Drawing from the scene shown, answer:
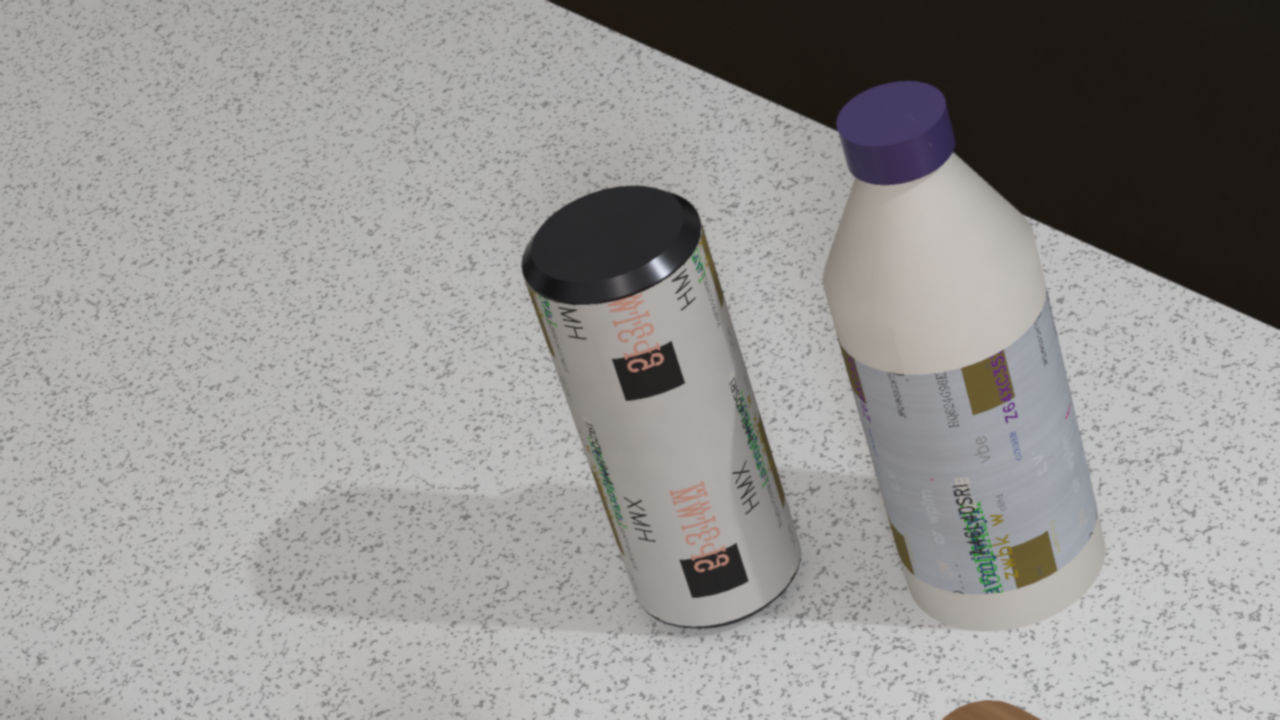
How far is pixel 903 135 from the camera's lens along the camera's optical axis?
85.9cm

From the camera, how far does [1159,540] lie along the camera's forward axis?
956mm

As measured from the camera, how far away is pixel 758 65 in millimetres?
1414

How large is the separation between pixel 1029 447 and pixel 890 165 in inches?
3.88

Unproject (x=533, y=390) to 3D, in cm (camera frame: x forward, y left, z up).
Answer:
(109.4, 3.6, -1.0)

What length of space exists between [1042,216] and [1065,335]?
261 mm

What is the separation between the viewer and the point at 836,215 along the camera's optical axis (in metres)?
1.13

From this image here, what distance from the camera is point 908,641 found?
94.9 cm

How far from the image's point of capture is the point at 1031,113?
126.1 cm

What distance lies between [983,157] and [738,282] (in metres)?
0.23

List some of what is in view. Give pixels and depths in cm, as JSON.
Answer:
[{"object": "can", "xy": [663, 404], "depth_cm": 91.9}]

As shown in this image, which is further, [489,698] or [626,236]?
[489,698]

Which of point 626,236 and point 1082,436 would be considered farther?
point 1082,436

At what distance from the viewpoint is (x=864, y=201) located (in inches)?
34.52

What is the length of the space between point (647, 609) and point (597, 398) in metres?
0.09

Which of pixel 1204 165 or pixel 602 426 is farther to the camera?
pixel 1204 165

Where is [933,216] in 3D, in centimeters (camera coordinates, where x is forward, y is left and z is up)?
(87.0, -7.9, 3.9)

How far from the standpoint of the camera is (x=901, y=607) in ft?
3.16
